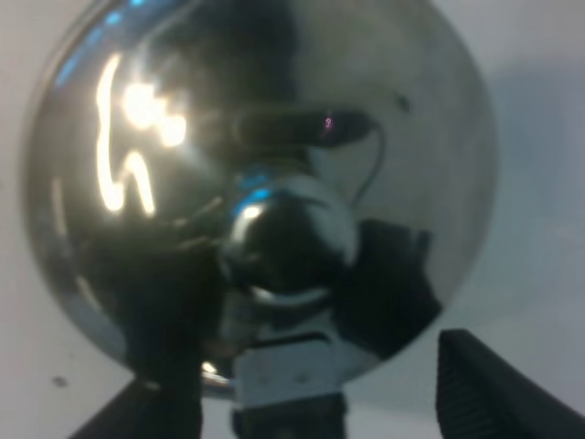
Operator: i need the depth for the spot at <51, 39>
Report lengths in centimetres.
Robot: From the viewpoint of this photo, the spot at <51, 39> is 15.9 centimetres away.
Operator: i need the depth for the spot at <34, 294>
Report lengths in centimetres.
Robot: From the viewpoint of this photo, the spot at <34, 294> is 17.8 centimetres away.
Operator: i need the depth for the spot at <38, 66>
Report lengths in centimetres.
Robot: From the viewpoint of this photo, the spot at <38, 66> is 16.0 centimetres away.
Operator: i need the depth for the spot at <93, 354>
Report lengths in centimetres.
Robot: From the viewpoint of this photo, the spot at <93, 354> is 18.6 centimetres away.
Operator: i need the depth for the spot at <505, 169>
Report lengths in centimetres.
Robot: From the viewpoint of this photo, the spot at <505, 169> is 19.9 centimetres away.
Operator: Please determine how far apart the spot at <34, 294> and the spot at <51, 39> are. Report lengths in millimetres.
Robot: The spot at <34, 294> and the spot at <51, 39> are 78 millimetres apart.
